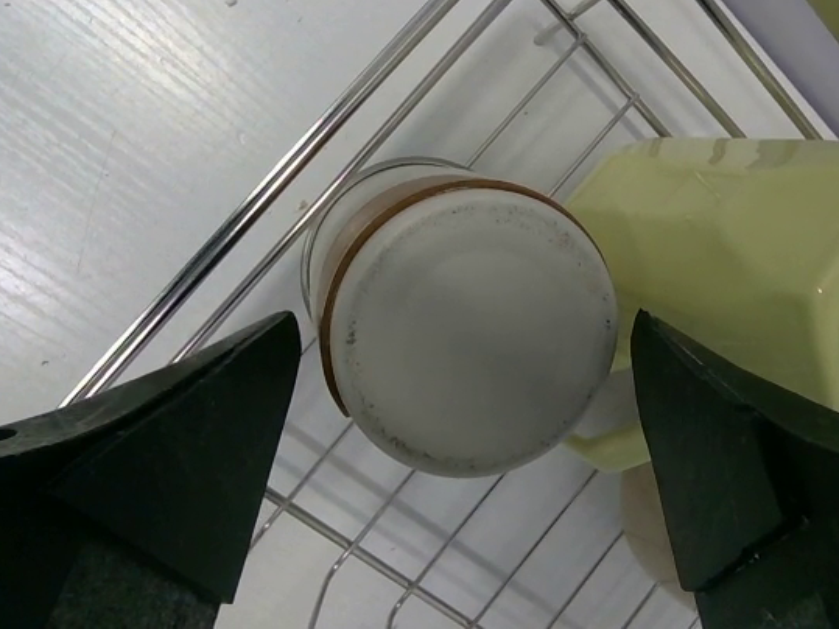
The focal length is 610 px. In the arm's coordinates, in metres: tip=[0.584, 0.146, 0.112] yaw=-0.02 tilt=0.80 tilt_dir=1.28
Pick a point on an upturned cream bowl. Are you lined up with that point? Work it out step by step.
Upturned cream bowl: at (472, 365)
Going straight down, the gripper lands at: (462, 328)
Error right in the image ≈ -0.003 m
Error up in the image ≈ -0.003 m
Image right, in the arm's axes = (cos(yaw), sin(yaw)) = (cos(-0.02), sin(-0.02)) = (1.000, -0.020)
Image up, in the arm's axes = (-sin(yaw), cos(yaw)) = (0.020, 1.000)
Move = error right * image right + error up * image up = -0.003 * (1.000, -0.020) + (-0.003) * (0.020, 1.000) = (-0.003, -0.003) m
New position = tip + move = (0.584, 0.146) + (-0.003, -0.003) = (0.581, 0.143) m
Distance to move = sqrt((-0.003)^2 + (-0.003)^2) = 0.004 m
Lined up (within 0.02 m)? 0.004 < 0.02, so yes
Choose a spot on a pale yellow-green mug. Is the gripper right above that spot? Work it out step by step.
Pale yellow-green mug: at (752, 271)
Going straight down, the gripper lands at: (462, 328)
Error right in the image ≈ 0.057 m
Error up in the image ≈ 0.016 m
Image right, in the arm's axes = (cos(yaw), sin(yaw)) = (cos(-0.02), sin(-0.02)) = (1.000, -0.020)
Image up, in the arm's axes = (-sin(yaw), cos(yaw)) = (0.020, 1.000)
Move = error right * image right + error up * image up = 0.057 * (1.000, -0.020) + 0.016 * (0.020, 1.000) = (0.057, 0.015) m
New position = tip + move = (0.584, 0.146) + (0.057, 0.015) = (0.641, 0.161) m
Distance to move = sqrt(0.057^2 + 0.015^2) = 0.059 m
Lined up (within 0.02 m)? 0.059 >= 0.02, so no
